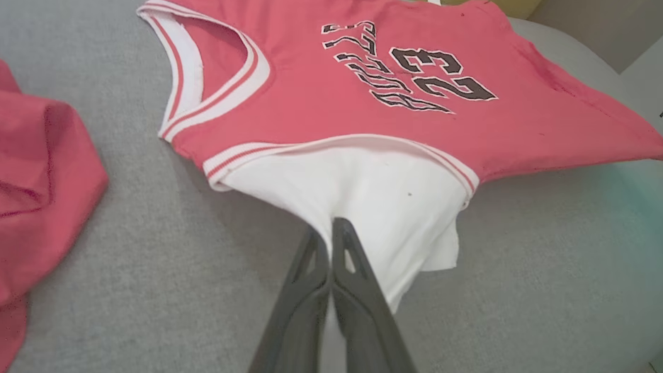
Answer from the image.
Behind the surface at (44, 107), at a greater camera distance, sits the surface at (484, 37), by 0.263 metres.
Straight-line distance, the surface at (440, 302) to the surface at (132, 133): 0.221 metres.
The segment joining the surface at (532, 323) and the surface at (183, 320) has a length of 0.232 metres.
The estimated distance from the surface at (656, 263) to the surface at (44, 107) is 0.508 metres.
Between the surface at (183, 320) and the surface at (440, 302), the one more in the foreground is the surface at (183, 320).
